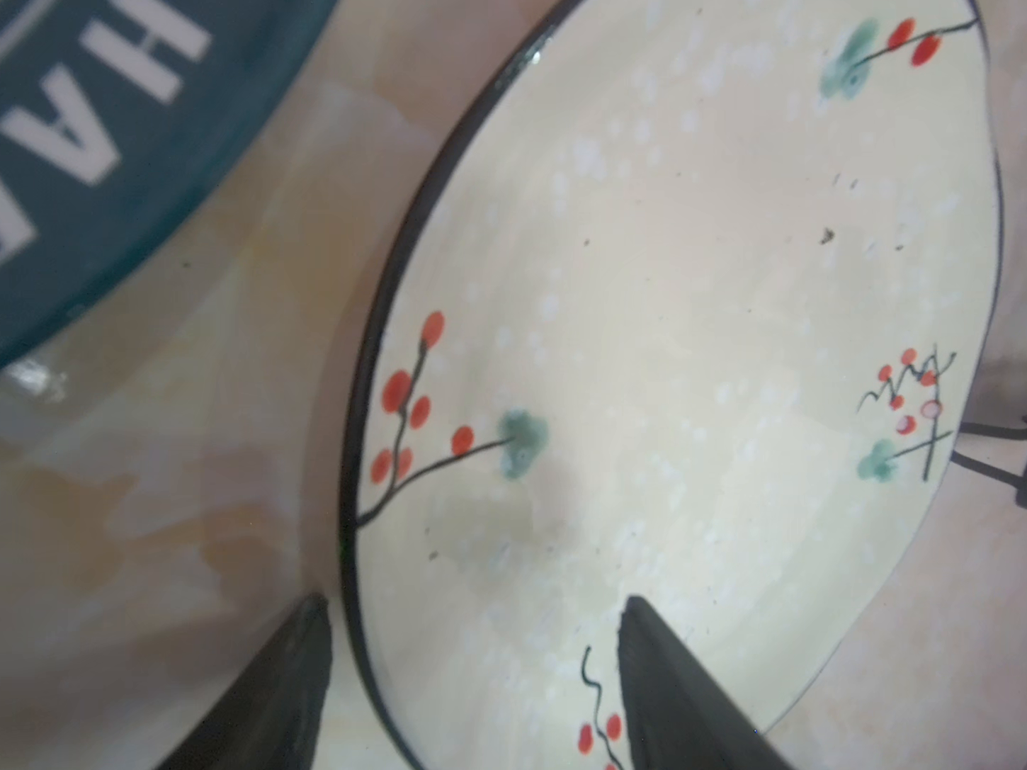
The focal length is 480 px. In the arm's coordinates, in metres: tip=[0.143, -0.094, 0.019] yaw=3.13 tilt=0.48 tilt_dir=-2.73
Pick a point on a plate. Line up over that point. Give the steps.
Plate: at (683, 302)
Going straight down, the gripper lands at: (448, 598)
Gap right in the image ≈ 0.058 m
Gap up in the image ≈ 0.056 m
Image right, in the arm's axes = (cos(yaw), sin(yaw)) = (cos(3.13), sin(3.13)) = (-1.000, 0.012)
Image up, in the arm's axes = (-sin(yaw), cos(yaw)) = (-0.012, -1.000)
Move = gap right × image right + gap up × image up = 0.058 × (-1.000, 0.012) + 0.056 × (-0.012, -1.000) = (-0.059, -0.055) m
New position = tip + move = (0.143, -0.094) + (-0.059, -0.055) = (0.084, -0.149) m
Length of the move = √((-0.059)² + (-0.055)²) = 0.081 m
Already lined up (within 0.02 m)? 0.081 ≥ 0.02, so no
